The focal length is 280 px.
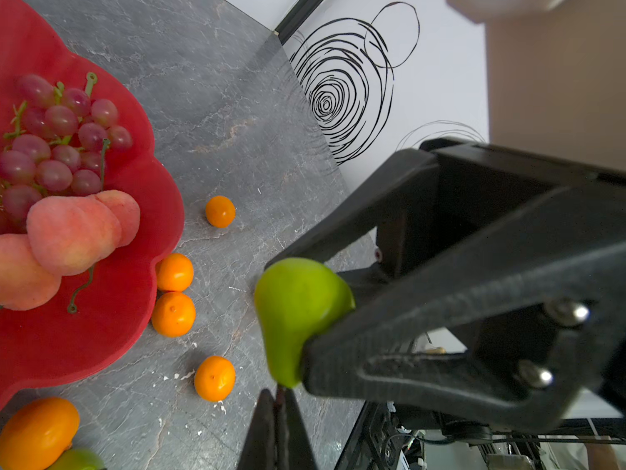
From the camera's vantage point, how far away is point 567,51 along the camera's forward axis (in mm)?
84

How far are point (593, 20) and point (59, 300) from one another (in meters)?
0.25

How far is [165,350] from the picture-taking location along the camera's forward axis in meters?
0.21

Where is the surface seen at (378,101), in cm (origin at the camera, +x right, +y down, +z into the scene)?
(14.8, -29.1, 68.7)

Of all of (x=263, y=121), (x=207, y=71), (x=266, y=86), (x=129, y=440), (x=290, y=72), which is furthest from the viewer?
(x=290, y=72)

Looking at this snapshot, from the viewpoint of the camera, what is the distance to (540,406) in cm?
8.7

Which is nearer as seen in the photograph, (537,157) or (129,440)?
(537,157)

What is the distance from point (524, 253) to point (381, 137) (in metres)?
0.68

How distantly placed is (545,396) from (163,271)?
22.3 centimetres

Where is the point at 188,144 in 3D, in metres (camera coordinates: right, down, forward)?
(-0.149, -0.100, 0.316)

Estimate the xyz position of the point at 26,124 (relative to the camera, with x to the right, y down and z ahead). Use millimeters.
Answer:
(-192, -70, 165)

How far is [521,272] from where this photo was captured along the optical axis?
67 millimetres

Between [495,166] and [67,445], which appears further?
[67,445]

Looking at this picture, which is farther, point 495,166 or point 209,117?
point 209,117

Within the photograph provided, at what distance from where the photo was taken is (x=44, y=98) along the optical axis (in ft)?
0.54

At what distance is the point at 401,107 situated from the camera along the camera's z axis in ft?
2.19

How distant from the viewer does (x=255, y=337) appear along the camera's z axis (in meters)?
0.29

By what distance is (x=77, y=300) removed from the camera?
0.532 feet

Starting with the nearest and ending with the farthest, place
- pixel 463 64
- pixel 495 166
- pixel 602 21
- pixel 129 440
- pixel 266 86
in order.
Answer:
pixel 602 21, pixel 495 166, pixel 129 440, pixel 266 86, pixel 463 64

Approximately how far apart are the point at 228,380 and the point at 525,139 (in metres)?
0.22

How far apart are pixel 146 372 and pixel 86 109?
185mm

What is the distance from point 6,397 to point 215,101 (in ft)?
1.25

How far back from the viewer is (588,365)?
3.22 inches
